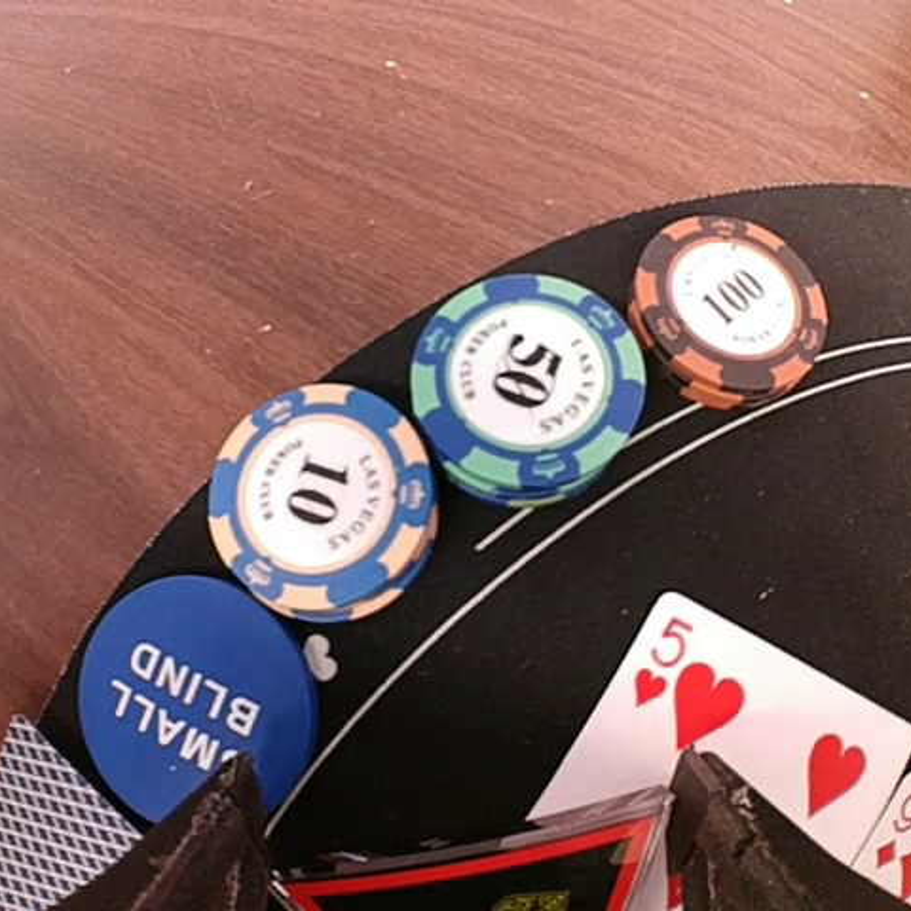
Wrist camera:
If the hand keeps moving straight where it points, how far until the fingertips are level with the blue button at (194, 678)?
It's 0.6 inches.
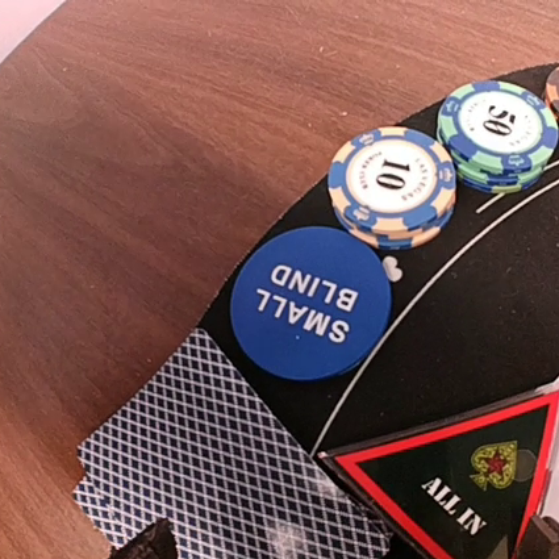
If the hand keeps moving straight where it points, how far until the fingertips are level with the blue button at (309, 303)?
It's 2.3 inches.
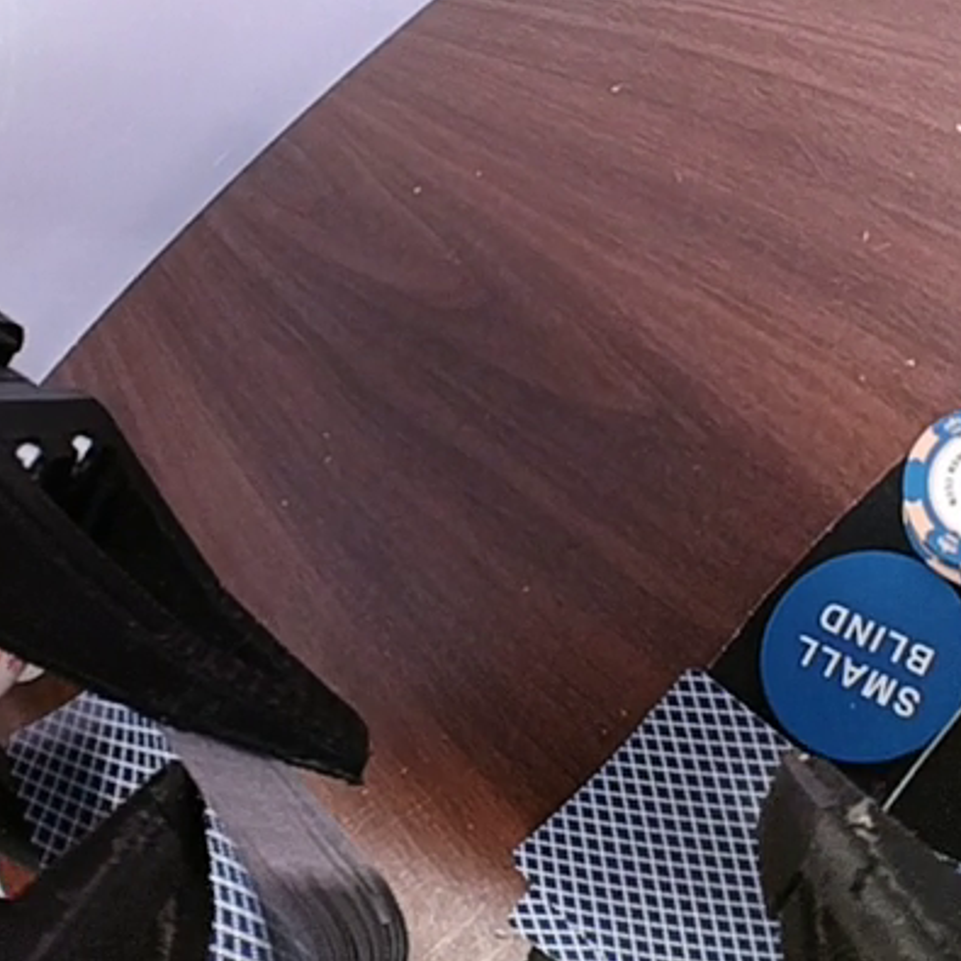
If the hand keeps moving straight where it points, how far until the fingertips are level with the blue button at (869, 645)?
It's 2.4 inches.
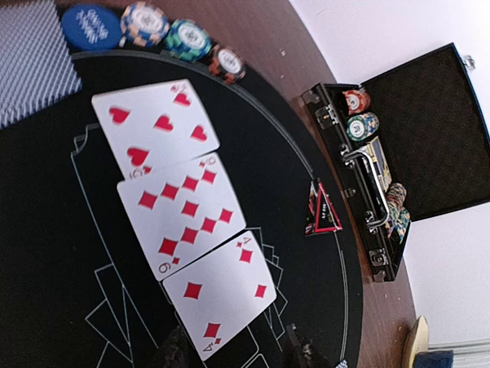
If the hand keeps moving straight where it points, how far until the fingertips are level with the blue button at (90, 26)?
It's 5.0 inches.
